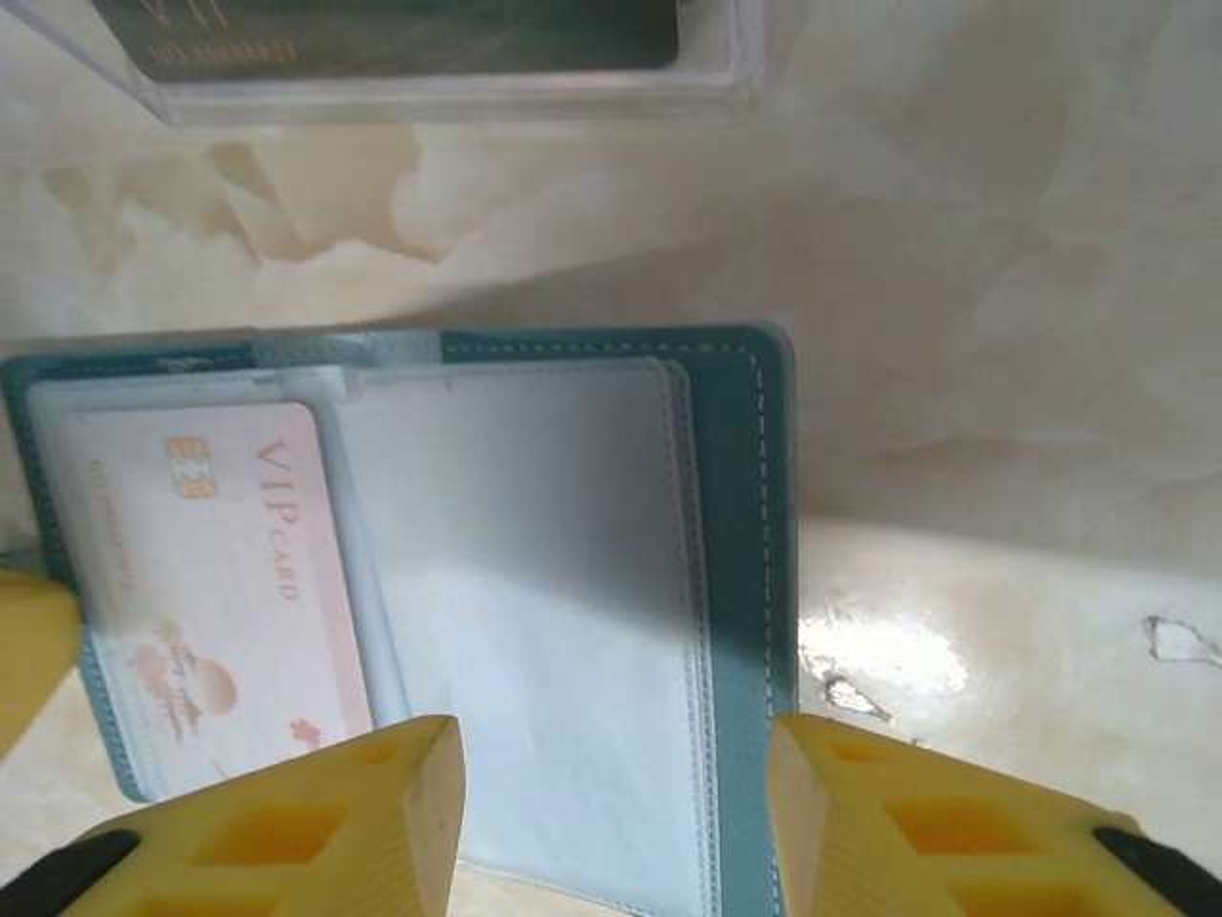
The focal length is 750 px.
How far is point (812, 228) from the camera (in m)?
0.114
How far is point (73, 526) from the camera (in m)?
0.151
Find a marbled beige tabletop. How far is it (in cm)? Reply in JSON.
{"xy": [991, 285], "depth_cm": 11.1}
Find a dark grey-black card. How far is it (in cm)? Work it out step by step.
Position in the image: (382, 27)
Opposite edges: (121, 41), (676, 41)
Span in pixels = 676 - 121 = 555 px
True span: about 8.3 cm
Depth = focal length * true span / span in pixels = 750 * 8.3 / 555 = 11.2 cm
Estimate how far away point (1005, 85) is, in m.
0.103
